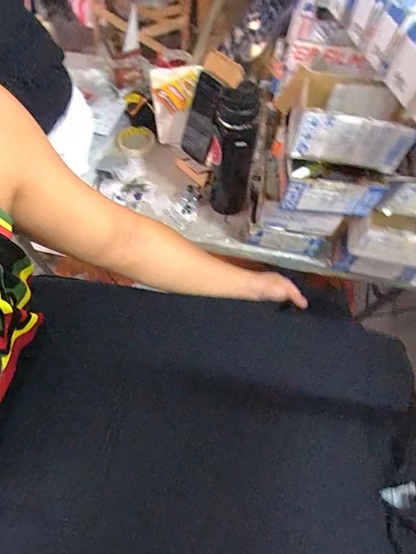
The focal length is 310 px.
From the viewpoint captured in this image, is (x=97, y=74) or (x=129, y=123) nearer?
(x=129, y=123)

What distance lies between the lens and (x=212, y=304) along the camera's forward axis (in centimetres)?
50.9

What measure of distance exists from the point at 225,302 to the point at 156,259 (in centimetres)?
13.9

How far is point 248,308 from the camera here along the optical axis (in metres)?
0.512

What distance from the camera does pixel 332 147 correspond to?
459 mm

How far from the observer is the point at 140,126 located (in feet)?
2.815

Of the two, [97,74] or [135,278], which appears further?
[97,74]

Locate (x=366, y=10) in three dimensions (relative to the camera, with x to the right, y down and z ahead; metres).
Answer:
(0.225, -0.378, 0.449)

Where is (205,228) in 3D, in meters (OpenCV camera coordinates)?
(-0.005, -0.114, 0.734)

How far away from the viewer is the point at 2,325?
0.921 feet

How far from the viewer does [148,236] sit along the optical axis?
1.417ft

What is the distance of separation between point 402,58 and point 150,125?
66.4 centimetres

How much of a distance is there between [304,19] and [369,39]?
158 millimetres

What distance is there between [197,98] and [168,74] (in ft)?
0.405

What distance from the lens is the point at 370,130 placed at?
1.387 feet

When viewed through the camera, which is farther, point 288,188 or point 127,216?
point 288,188

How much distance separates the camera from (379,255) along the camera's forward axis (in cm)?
58.4

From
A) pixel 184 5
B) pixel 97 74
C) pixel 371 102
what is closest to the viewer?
pixel 371 102

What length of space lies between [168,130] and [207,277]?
46.4cm

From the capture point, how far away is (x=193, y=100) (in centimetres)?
74.1

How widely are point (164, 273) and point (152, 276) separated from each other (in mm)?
19

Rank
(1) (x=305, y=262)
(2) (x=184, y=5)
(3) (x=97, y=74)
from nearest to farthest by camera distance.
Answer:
(1) (x=305, y=262) < (3) (x=97, y=74) < (2) (x=184, y=5)

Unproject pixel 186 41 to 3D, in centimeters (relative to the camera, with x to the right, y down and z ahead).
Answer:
(-15.5, -171.2, 229.0)
